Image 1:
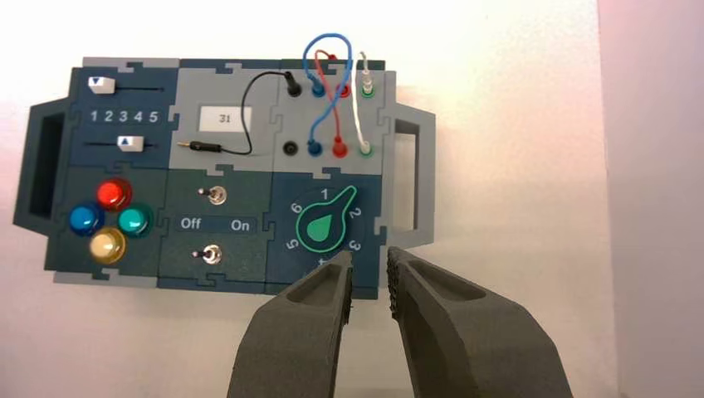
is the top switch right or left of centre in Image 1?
left
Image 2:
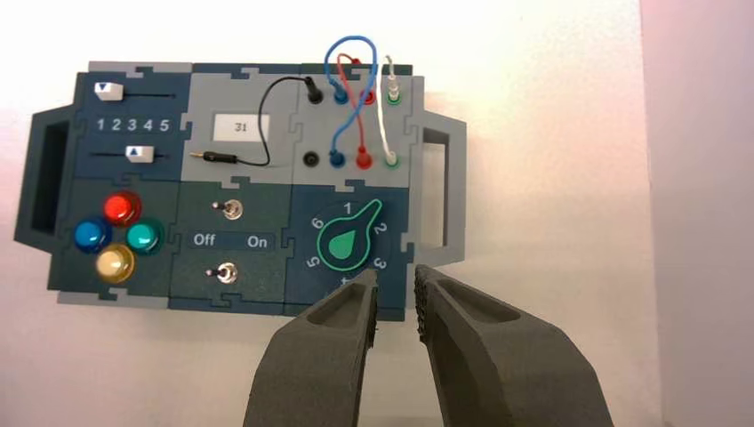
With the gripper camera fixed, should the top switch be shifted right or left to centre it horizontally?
right
